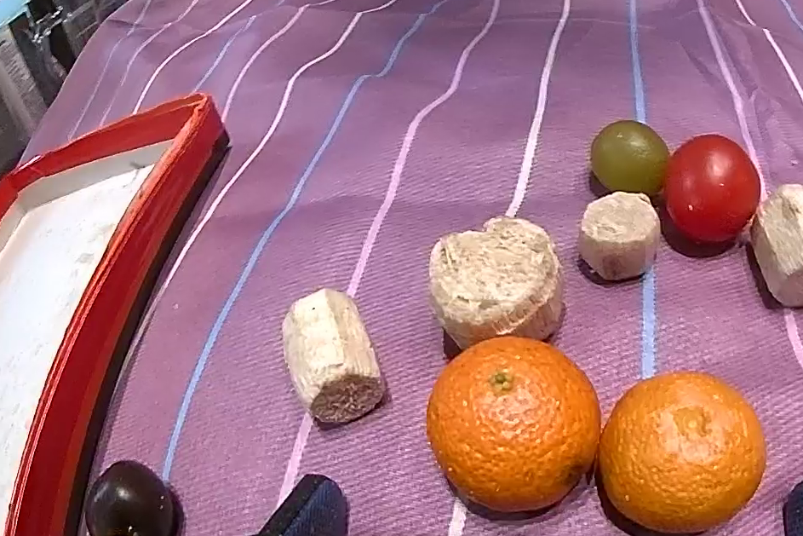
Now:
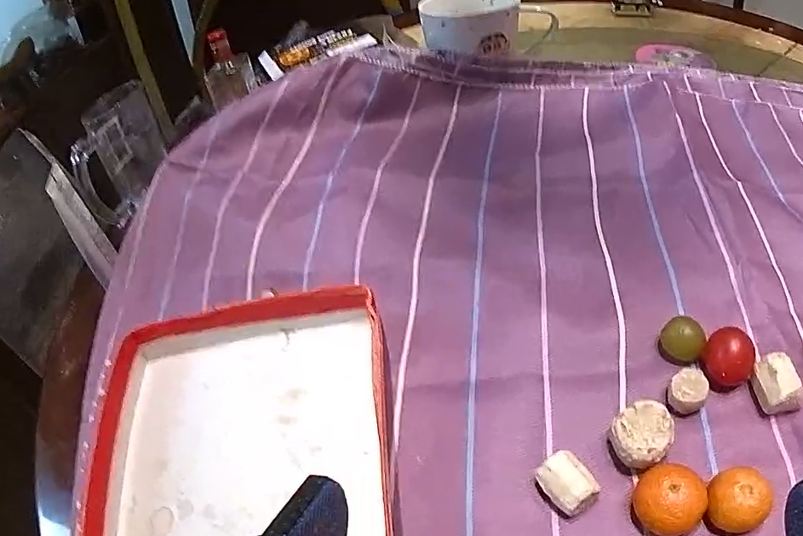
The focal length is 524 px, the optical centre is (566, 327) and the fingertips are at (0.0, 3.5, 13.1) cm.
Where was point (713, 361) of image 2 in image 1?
[674, 189]
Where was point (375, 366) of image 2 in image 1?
[161, 179]
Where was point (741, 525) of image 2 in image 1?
[671, 506]
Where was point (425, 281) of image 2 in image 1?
[296, 102]
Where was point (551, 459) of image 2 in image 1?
[305, 297]
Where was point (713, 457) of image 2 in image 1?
[650, 356]
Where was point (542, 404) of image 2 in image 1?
[363, 236]
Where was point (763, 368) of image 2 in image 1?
[773, 208]
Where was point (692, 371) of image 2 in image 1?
[630, 199]
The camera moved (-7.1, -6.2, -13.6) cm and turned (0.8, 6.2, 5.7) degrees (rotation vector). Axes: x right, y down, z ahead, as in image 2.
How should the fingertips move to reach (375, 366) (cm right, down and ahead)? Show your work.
In image 1: (161, 179)
Lens distortion: too large to triangulate
Estimated depth: about 26.5 cm
Right of the camera: about -10.1 cm
Down from the camera: about 2.1 cm
From the fingertips = (right, down, depth) - fingertips = (-10.1, 2.1, 26.5) - (0.0, 3.5, 13.1) = (-10.1, -1.4, 13.4) cm
Between the fingers? no
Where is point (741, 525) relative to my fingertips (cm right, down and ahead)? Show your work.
In image 1: (671, 506)
Lens distortion: too large to triangulate
Estimated depth: about 23.1 cm
Right of the camera: about 8.5 cm
Down from the camera: about 9.6 cm
From the fingertips = (right, down, depth) - fingertips = (8.5, 9.6, 23.1) - (0.0, 3.5, 13.1) = (8.5, 6.1, 10.0) cm
Between the fingers? no
